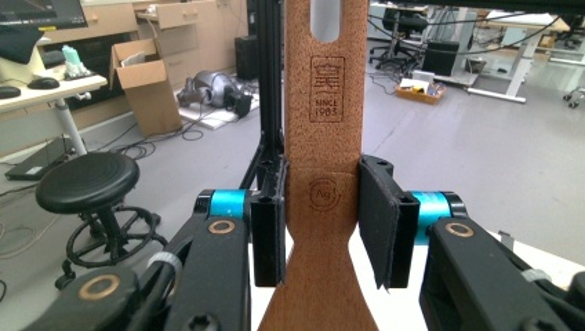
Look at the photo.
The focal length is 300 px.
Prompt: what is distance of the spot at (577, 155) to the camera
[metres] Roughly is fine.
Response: 2.04

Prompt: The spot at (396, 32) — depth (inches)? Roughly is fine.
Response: 152

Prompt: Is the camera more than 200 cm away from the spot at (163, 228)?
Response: No.

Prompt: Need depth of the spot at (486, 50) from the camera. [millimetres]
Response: 3363

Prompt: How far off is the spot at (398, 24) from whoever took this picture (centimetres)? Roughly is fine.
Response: 369

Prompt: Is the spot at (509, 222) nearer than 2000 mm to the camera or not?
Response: Yes.

